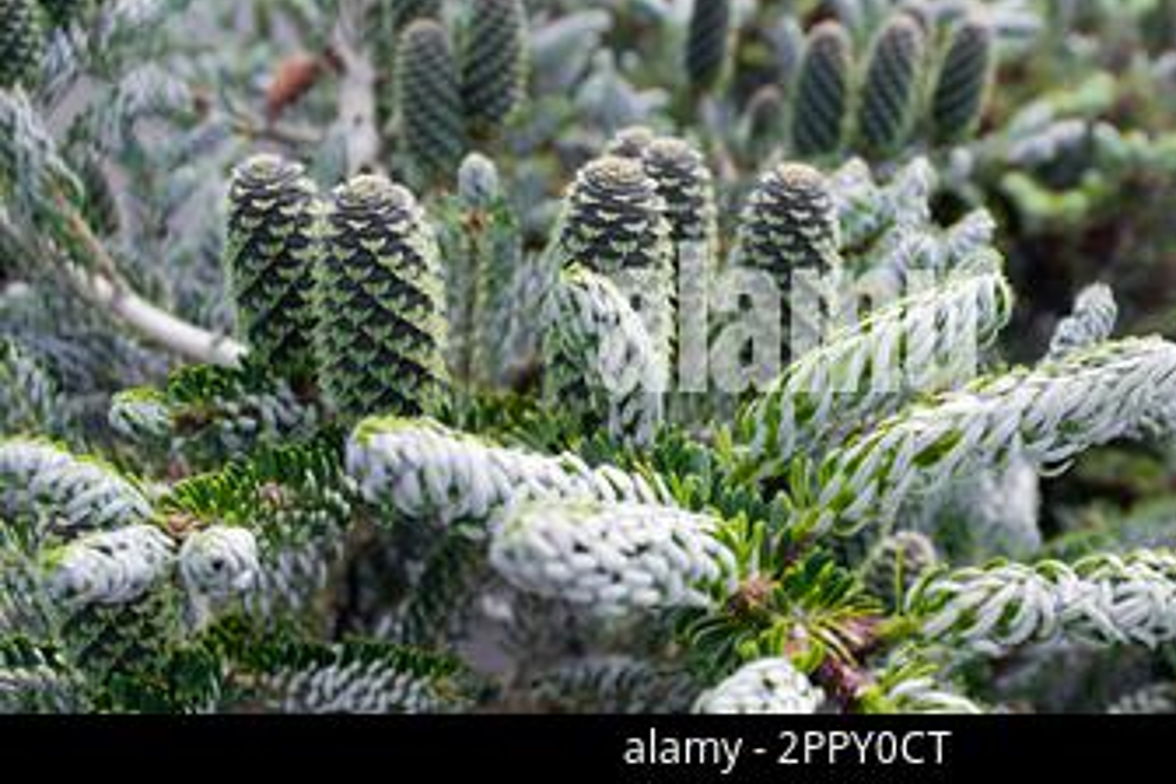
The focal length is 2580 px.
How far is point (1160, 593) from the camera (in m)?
0.57
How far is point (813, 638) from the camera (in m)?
0.58
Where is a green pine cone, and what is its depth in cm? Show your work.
Location: (379, 306)
Opposite edges: (372, 176), (390, 414)
Apparent size = √((390 - 372)² + (414 - 176)²) = 239 px
True size ≈ 5.8 cm
Distance from the camera = focal length · true size / apparent size = 2580 · 5.8 / 239 = 62.6 cm
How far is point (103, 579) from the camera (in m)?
0.56
